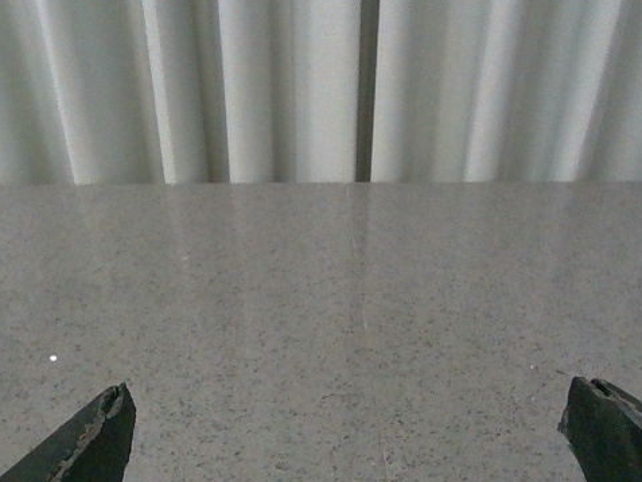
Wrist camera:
- Please compute the straight-line distance between the surface at <206, 337> and the surface at <420, 212>. Use metres. Round it. Tell me briefly.
- Looks like 0.30 m.
- From the camera's viewpoint, is the surface at <619, 167> closer in than the surface at <489, 329>?
- No.
- Estimate the distance from the camera to the surface at <206, 337>. Use metres. Round it. Tell me briefly.
- Roughly 0.38 m from the viewpoint.
- What depth would a depth sensor at the camera report for the surface at <420, 212>? Use metres. Round it. Tell me briefly.
- I'd say 0.60 m.
